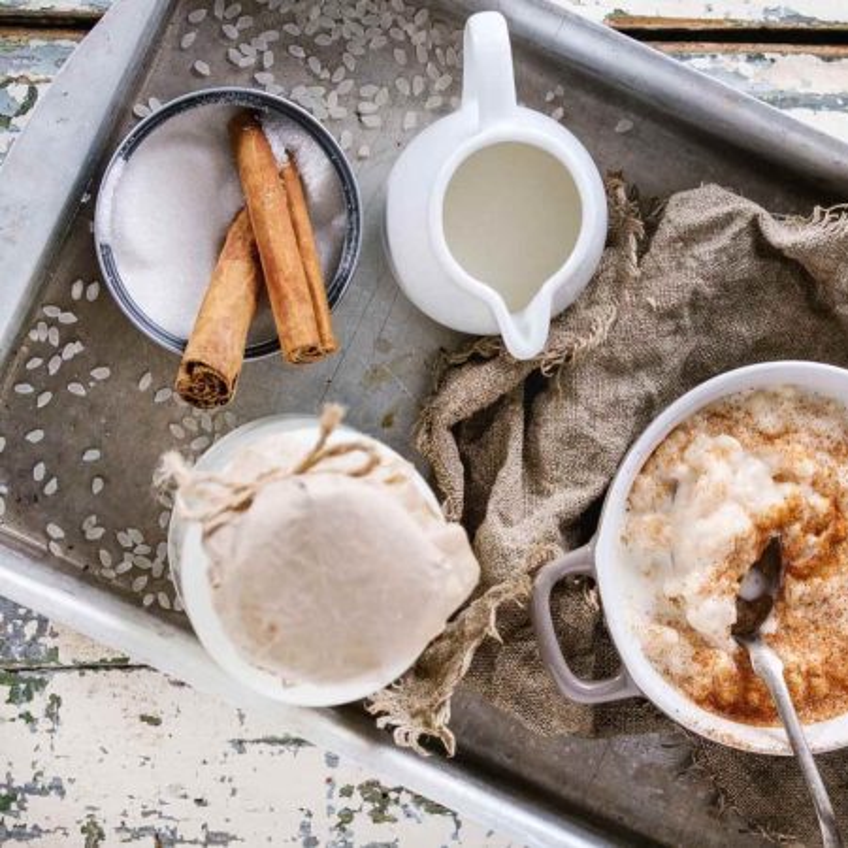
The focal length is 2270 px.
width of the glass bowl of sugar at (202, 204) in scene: 8.8 cm
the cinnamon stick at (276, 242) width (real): 1.2 cm
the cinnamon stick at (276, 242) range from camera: 72.7 cm
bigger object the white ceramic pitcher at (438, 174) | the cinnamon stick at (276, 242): the white ceramic pitcher
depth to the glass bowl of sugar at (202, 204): 74.9 cm
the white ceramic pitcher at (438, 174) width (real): 6.9 cm
